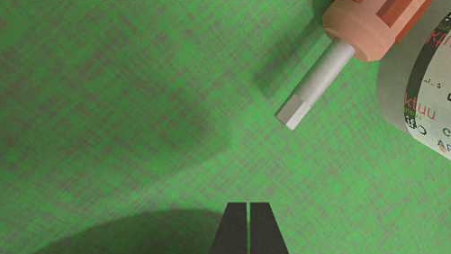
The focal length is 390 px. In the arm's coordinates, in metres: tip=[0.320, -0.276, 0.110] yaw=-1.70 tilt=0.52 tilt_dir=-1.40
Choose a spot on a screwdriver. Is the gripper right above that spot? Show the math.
Screwdriver: at (373, 11)
Spot straight below the gripper: (215, 166)
Gap right in the image: about 0.045 m
Gap up in the image: about 0.055 m
Image right, in the arm's axes = (cos(yaw), sin(yaw)) = (cos(-1.70), sin(-1.70)) = (-0.129, -0.992)
Image up, in the arm's axes = (-sin(yaw), cos(yaw)) = (0.992, -0.129)
Move = gap right * image right + gap up * image up = 0.045 * (-0.129, -0.992) + 0.055 * (0.992, -0.129) = (0.049, -0.052) m
Target = tip + move = (0.320, -0.276) + (0.049, -0.052) = (0.369, -0.328) m
Length of the move = sqrt(0.049^2 + (-0.052)^2) = 0.071 m
Lined up (within 0.02 m)? 0.071 >= 0.02, so no
